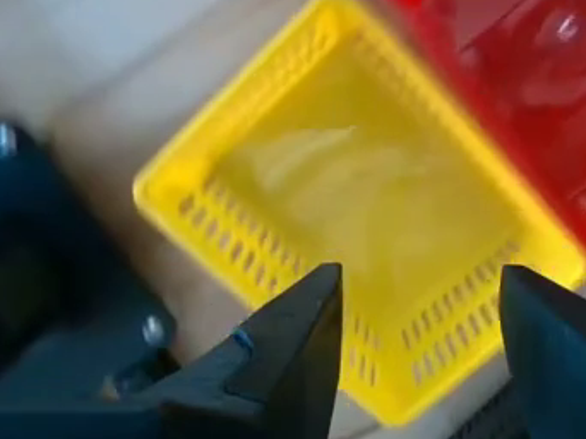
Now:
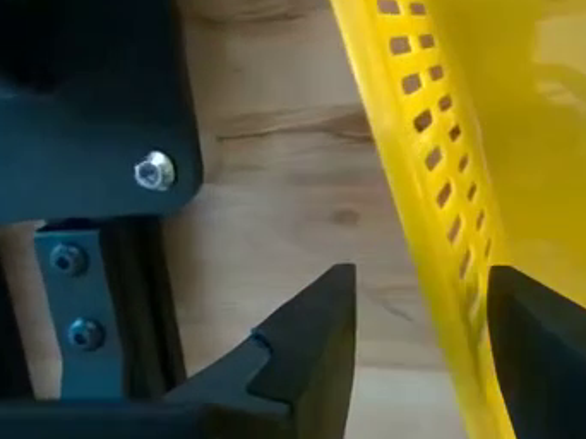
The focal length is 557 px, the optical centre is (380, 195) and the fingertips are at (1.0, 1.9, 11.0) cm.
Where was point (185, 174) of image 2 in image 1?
[168, 325]
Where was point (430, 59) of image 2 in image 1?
[252, 235]
